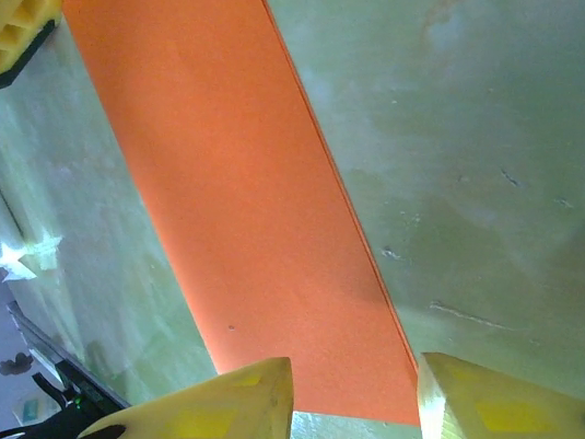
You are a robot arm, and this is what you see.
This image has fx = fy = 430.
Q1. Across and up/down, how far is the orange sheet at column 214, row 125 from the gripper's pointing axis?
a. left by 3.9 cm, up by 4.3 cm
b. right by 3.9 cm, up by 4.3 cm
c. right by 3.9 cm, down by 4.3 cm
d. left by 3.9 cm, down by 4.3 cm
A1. a

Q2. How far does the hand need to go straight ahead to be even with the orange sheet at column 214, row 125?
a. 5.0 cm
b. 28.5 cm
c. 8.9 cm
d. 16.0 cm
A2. a

